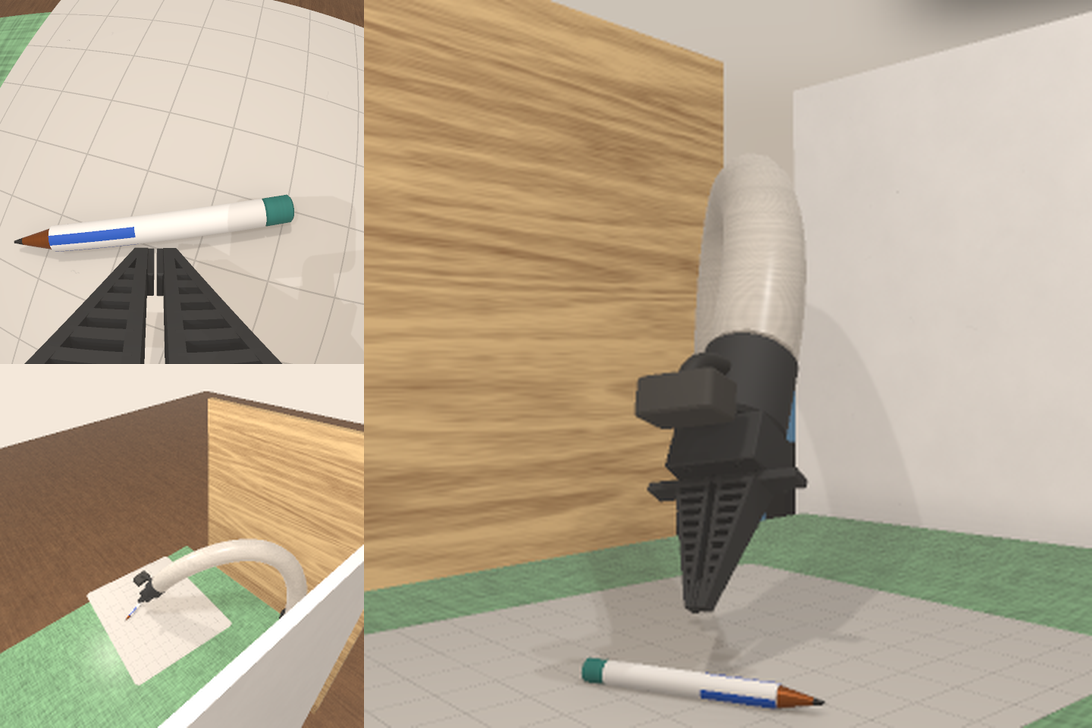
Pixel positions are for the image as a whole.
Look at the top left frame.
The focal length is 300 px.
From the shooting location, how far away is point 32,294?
0.133 metres

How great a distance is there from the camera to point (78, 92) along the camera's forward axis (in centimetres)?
17.0

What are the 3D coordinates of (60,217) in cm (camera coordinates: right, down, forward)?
(-6.2, 1.8, 14.5)

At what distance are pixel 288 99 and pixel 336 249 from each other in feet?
0.278

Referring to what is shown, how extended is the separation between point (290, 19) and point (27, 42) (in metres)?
0.193

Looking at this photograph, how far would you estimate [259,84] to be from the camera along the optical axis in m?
0.164

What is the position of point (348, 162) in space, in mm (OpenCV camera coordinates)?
(89, -10, 146)

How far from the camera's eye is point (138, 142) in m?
0.156

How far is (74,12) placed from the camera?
19.7 centimetres

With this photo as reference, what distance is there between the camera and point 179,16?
18.6 centimetres

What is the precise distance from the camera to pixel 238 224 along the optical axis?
12.8 centimetres

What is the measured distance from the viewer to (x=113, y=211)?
5.70 inches
